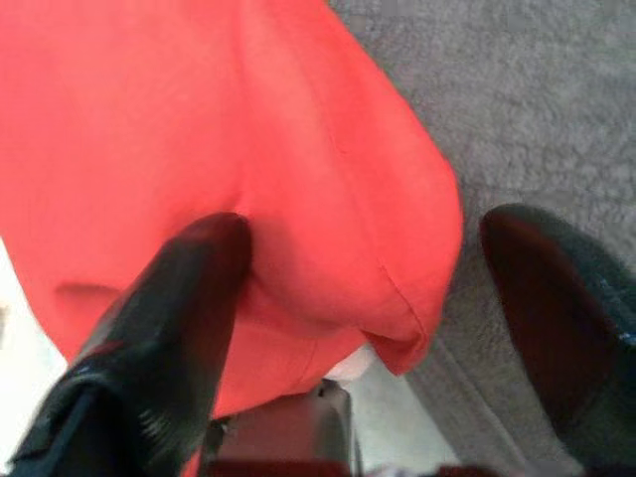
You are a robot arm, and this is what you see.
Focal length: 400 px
In this image, is pixel (x=425, y=341) over 20 centimeters away from the camera? Format: JSON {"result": false}
What is the true 3D distance from pixel (x=188, y=56) to pixel (x=315, y=104) in centimeters? No need to be exact. Format: JSON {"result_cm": 4}
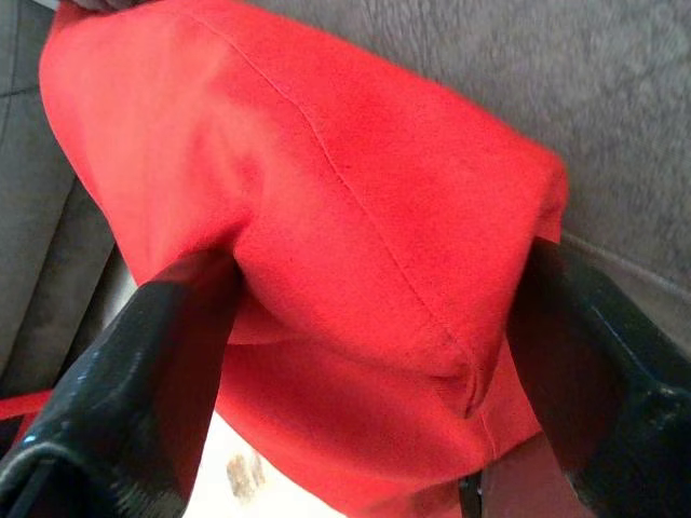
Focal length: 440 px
In this image, is pixel (x=289, y=370) over 20 centimeters away from the camera? Format: JSON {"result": false}
What is the true 3D distance from pixel (x=415, y=358) to pixel (x=289, y=370) in centimeters? No need to be exact. Format: JSON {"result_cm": 5}
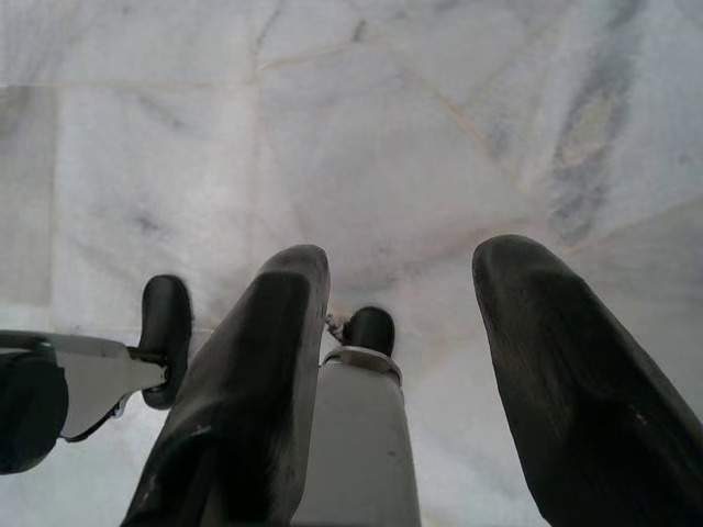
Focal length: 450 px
In this image, is pixel (x=628, y=282) over 140 centimeters away from the camera? Format: JSON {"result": false}
What is the true 3D distance from pixel (x=218, y=103) to pixel (x=460, y=449) in centimeters? No need to be exact. Format: JSON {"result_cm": 61}
